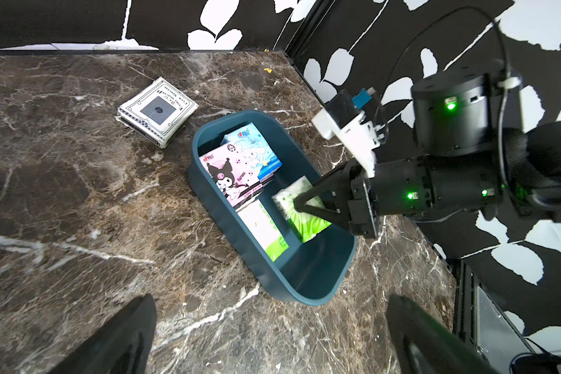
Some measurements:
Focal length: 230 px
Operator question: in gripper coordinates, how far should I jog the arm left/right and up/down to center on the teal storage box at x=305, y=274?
You'd move 4.3 cm to the right and 18.3 cm down.
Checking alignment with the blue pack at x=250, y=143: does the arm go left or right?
It's left for the blue pack at x=250, y=143.
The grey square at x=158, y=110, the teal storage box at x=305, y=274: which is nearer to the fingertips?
It's the teal storage box that's closer.
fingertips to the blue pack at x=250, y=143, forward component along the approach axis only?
24.6 cm more.
